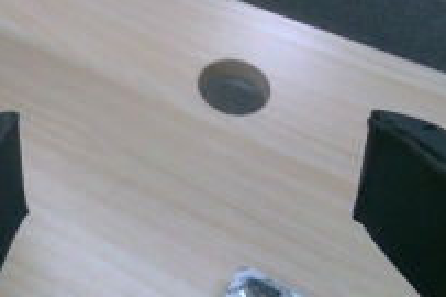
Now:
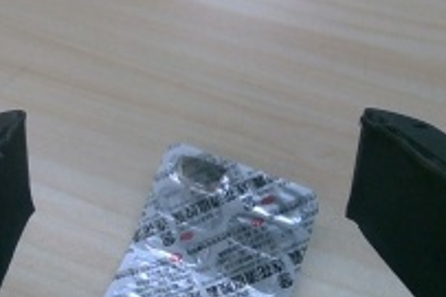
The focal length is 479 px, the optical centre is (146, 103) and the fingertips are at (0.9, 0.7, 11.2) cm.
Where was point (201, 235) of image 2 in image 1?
out of view
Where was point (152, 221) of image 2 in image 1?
out of view
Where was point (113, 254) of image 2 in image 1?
out of view
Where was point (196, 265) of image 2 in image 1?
out of view
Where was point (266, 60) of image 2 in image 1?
[316, 203]
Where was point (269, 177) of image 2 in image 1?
out of view
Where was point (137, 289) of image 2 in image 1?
out of view
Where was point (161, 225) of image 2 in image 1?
out of view
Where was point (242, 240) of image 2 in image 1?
out of view
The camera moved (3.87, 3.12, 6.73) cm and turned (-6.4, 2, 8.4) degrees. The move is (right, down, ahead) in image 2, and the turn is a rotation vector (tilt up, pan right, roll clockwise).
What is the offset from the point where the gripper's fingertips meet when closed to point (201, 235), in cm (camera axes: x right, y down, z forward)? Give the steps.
Same point in image 1: out of view, so can't triangulate
Depth ≈ 16.4 cm
Right of the camera = (x - centre x) × depth / focal length = (201 - 146) × 16.4 / 479 = 1.9 cm
Down from the camera = (y - centre y) × depth / focal length = (235 - 103) × 16.4 / 479 = 4.5 cm
From the fingertips = (right, down, depth) - fingertips = (1.9, 4.5, 16.4) - (0.9, 0.7, 11.2) = (1.0, 3.8, 5.2) cm
Between the fingers? no
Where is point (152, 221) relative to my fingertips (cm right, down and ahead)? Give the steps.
Same point in image 1: out of view, so can't triangulate
Depth ≈ 16.8 cm
Right of the camera = (x - centre x) × depth / focal length = (152 - 146) × 16.8 / 479 = 0.2 cm
Down from the camera = (y - centre y) × depth / focal length = (221 - 103) × 16.8 / 479 = 4.1 cm
From the fingertips = (right, down, depth) - fingertips = (0.2, 4.1, 16.8) - (0.9, 0.7, 11.2) = (-0.7, 3.4, 5.6) cm
Between the fingers? no
